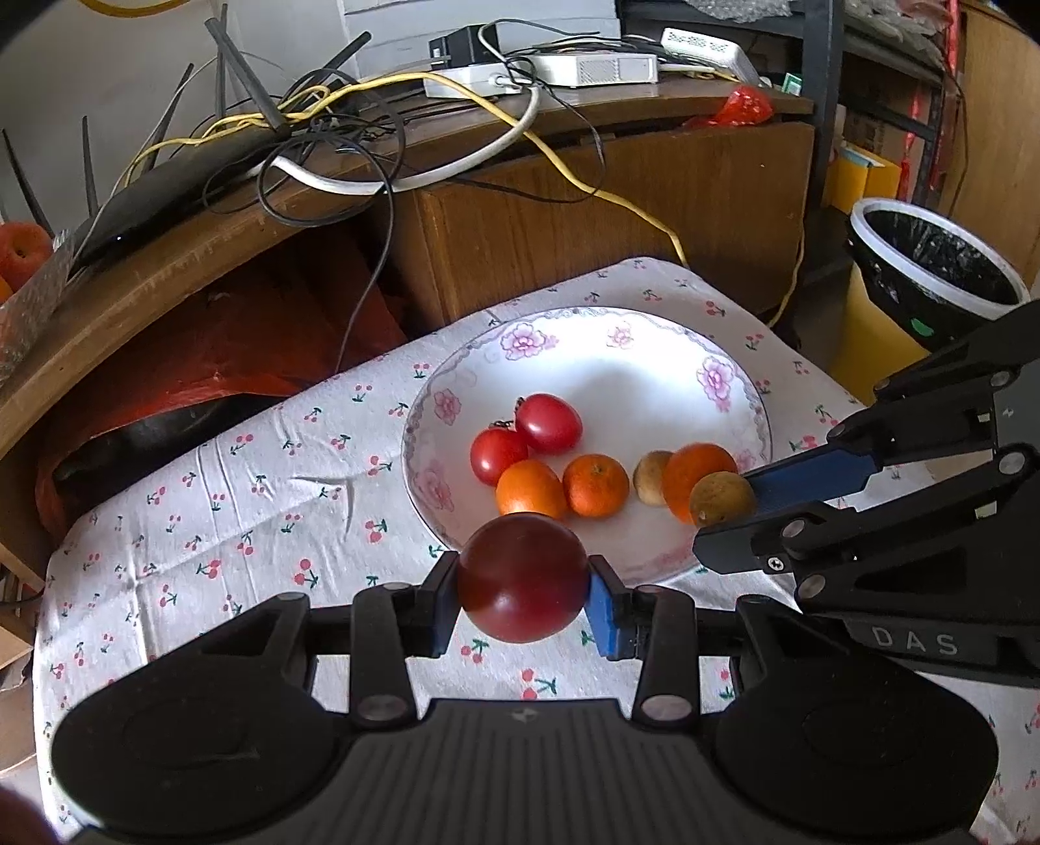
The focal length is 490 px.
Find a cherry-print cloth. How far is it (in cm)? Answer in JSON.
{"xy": [215, 493], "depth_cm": 26.2}
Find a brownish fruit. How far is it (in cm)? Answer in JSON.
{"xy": [652, 478], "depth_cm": 21.5}
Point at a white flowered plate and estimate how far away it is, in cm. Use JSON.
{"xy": [585, 321], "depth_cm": 28.7}
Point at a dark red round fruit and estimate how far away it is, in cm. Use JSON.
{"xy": [523, 572], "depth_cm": 13.2}
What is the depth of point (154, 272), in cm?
18.9
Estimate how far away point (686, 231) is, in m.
0.383
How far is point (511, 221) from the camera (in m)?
0.304
